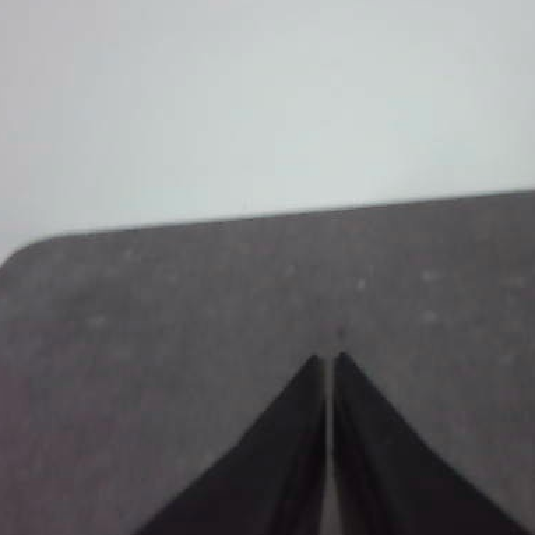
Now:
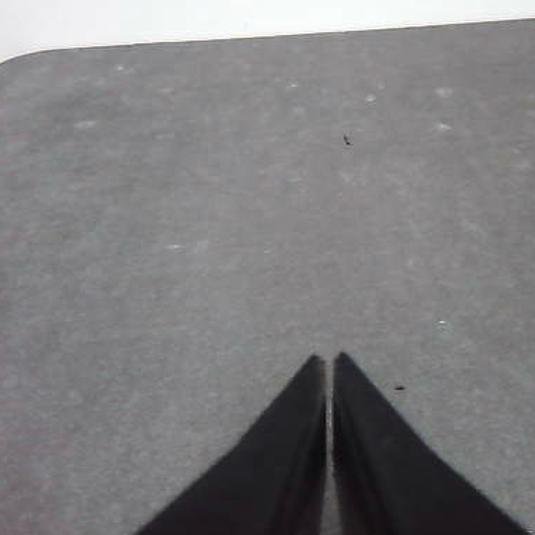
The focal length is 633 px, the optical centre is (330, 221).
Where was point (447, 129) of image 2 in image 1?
[433, 318]
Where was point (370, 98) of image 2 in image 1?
[361, 284]
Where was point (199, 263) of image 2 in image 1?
hidden
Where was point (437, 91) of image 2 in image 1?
[423, 275]
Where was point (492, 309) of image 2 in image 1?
hidden
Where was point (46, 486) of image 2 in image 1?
out of view
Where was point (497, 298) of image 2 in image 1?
hidden
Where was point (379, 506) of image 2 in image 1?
on the gripper
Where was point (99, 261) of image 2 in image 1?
[110, 480]
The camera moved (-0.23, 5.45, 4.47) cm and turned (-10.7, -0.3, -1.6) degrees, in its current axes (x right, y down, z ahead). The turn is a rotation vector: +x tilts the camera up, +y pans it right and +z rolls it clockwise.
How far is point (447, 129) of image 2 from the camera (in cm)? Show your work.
In image 1: (433, 318)
Lens distortion: small
Without the rotation = (433, 318) rotated by (10.7, 0.3, 1.6) degrees = (434, 202)
Parallax in y = 202 - 129 = 73 px
Pixels from centre = 202 - 221 = -19 px
Depth = (focal length * move down - pixels from centre * move ahead) / parallax = (633 * 5.45 - (-19) * 4.47) / 73 = (3449.85 - (-84.93)) / 73 = 3534.78 / 73 = 48.4 cm
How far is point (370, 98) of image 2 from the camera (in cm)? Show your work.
In image 1: (361, 284)
Lens distortion: small
Without the rotation = (361, 284) rotated by (10.7, 0.3, 1.6) degrees = (364, 166)
Parallax in y = 166 - 98 = 68 px
Pixels from centre = 166 - 221 = -55 px
Depth = (focal length * move down - pixels from centre * move ahead) / parallax = (633 * 5.45 - (-55) * 4.47) / 68 = (3449.85 - (-245.85)) / 68 = 3695.7 / 68 = 54.3 cm
